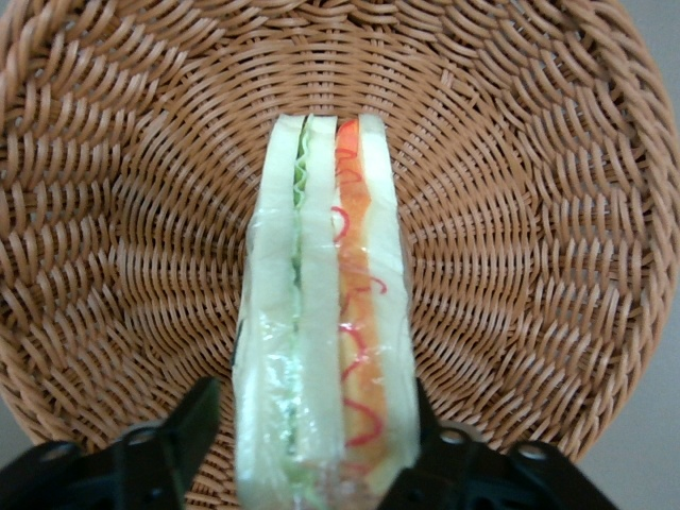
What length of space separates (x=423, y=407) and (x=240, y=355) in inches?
2.31

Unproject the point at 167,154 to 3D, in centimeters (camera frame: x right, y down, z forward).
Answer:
(-8.4, -5.0, 19.5)

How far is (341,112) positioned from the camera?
0.194 meters

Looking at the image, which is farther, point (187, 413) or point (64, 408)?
point (64, 408)

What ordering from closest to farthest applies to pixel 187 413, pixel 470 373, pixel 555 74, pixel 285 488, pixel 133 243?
pixel 285 488 < pixel 187 413 < pixel 555 74 < pixel 133 243 < pixel 470 373

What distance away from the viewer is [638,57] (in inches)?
5.96

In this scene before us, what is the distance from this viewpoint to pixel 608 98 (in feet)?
0.525

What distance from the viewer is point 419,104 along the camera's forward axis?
19.3cm

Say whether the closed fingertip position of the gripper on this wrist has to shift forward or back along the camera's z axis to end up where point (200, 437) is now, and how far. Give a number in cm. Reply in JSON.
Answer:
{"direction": "back", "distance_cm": 2.8}

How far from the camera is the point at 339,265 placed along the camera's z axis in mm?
131

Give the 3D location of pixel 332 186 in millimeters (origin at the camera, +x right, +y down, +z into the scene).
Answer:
(-4, -27, 149)

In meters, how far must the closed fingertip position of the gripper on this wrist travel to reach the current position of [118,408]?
0.106

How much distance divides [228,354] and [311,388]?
0.373 feet

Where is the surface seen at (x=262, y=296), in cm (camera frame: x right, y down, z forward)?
(-2.4, 1.1, 12.6)

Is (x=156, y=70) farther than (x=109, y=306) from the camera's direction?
No

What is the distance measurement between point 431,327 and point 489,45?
0.136m

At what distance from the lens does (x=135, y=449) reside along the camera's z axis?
0.106 metres

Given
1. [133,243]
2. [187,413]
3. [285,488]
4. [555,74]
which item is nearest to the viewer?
[285,488]

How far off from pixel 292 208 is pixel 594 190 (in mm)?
136

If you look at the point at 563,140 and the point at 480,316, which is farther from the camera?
the point at 480,316

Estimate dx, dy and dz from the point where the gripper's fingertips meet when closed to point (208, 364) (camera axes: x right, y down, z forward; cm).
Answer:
(-5.9, 0.3, 5.4)

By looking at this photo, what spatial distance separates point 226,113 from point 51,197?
8.4 centimetres

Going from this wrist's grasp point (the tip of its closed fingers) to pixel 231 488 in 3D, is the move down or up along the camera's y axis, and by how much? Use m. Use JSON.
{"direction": "down", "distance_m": 0.063}

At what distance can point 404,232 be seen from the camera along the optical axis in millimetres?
206

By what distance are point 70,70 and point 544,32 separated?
0.606 ft

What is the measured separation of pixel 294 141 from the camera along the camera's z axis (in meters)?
0.164

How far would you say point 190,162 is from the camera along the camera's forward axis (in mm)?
195
